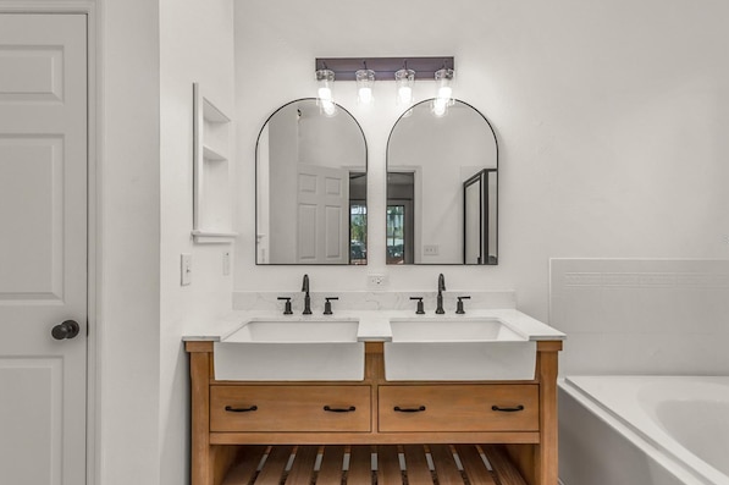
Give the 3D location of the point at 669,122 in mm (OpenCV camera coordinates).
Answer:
(1556, -609, 2219)

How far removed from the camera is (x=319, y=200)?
2.30m

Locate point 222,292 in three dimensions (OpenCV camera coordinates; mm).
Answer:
(-679, 241, 2149)

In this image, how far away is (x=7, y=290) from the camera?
4.91 ft

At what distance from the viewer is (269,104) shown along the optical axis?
2324mm

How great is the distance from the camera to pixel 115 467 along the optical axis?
148cm

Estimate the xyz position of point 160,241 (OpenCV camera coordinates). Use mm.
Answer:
(-671, -4, 1478)

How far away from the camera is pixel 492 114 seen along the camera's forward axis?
7.50 feet

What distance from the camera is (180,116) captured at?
65.2 inches

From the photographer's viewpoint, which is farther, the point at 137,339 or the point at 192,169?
the point at 192,169

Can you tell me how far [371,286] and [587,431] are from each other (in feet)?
3.80

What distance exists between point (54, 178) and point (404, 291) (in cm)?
155

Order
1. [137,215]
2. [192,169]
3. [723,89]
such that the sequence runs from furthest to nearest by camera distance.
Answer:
1. [723,89]
2. [192,169]
3. [137,215]

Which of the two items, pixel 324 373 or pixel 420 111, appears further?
pixel 420 111

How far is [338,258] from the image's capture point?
231 centimetres

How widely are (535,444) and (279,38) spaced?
2234 millimetres

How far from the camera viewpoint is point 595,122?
7.37 ft

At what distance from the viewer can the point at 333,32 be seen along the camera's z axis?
7.58 feet

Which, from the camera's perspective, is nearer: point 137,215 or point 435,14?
point 137,215

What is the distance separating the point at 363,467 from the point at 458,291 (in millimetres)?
942

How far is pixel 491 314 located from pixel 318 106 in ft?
4.49

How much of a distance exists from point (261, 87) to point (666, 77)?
208cm

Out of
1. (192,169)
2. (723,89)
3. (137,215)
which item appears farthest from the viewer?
(723,89)
